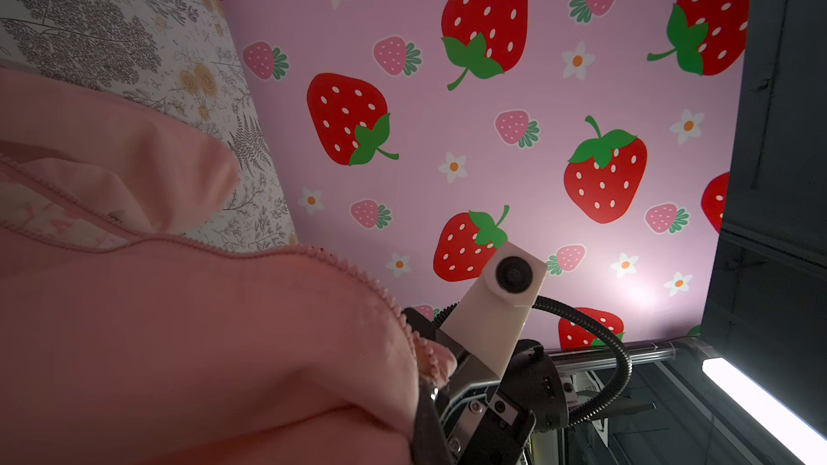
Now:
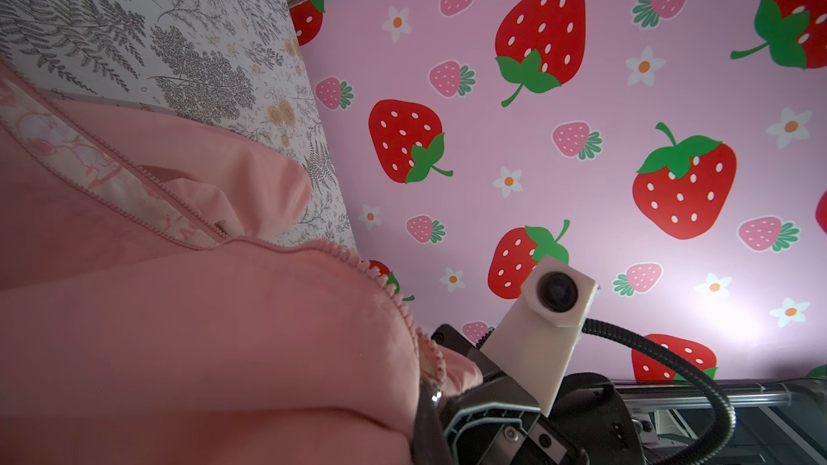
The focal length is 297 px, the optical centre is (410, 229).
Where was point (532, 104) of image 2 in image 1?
[477, 89]
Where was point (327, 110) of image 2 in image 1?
[258, 80]
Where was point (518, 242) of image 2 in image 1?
[462, 226]
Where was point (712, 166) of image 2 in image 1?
[628, 158]
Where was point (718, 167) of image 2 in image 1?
[633, 159]
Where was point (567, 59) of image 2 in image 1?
[510, 46]
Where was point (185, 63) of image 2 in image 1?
[51, 5]
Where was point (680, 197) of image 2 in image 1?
[602, 185]
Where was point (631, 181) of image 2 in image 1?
[562, 169]
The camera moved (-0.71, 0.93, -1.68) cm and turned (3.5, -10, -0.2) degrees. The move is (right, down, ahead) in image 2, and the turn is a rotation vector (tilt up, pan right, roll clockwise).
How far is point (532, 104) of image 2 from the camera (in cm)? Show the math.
Same point in image 1: (477, 89)
Lens distortion: small, but non-square pixels can throw off triangulation
Depth: about 60.3 cm
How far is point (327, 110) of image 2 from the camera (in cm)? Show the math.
Same point in image 1: (258, 80)
Lens distortion: small, but non-square pixels can throw off triangulation
Depth: about 70.3 cm
